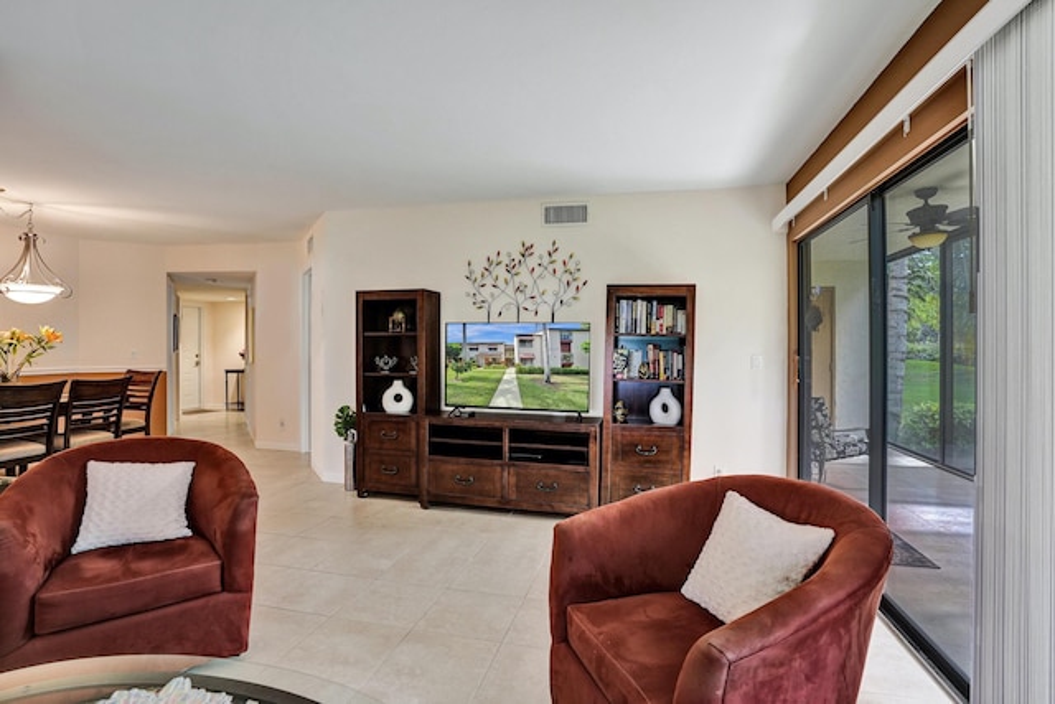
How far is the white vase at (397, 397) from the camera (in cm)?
432.8
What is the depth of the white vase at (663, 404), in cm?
384.4
